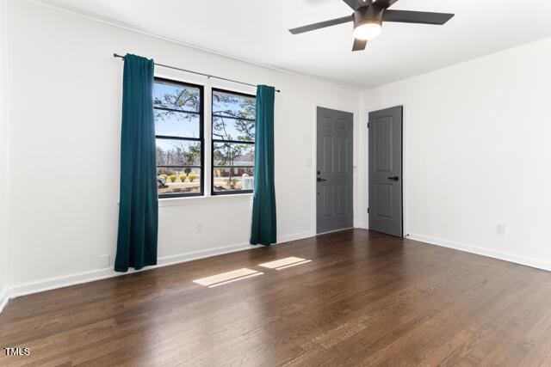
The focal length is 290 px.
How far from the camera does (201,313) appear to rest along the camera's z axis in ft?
7.77

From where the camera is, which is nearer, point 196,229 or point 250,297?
point 250,297

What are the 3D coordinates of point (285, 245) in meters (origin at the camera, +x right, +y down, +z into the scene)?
(0.15, 0.94, 4.43)

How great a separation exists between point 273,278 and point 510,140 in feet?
11.3

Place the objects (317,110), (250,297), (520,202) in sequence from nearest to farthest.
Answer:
1. (250,297)
2. (520,202)
3. (317,110)

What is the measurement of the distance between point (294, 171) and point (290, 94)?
4.00 feet

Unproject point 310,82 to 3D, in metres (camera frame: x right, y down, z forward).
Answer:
(0.59, -1.69, 4.90)

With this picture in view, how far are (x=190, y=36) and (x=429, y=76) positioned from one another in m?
3.60

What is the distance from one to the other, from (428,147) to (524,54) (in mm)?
1586

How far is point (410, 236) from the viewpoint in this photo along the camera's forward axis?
487cm

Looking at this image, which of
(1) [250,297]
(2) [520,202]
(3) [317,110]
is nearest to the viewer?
(1) [250,297]

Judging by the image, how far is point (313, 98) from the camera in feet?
16.2

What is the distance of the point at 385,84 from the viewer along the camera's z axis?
5234 mm

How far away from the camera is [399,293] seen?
272cm

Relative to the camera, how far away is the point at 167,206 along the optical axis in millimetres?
3523

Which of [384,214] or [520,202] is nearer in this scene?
[520,202]

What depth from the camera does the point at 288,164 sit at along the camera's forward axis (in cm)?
466

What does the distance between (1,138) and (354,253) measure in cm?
399

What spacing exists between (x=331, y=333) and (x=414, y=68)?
4.01m

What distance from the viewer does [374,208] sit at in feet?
17.8

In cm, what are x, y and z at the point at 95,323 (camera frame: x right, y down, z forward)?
(-135, 106, 220)

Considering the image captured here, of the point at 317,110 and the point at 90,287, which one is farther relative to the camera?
the point at 317,110

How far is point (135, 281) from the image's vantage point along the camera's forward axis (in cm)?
301
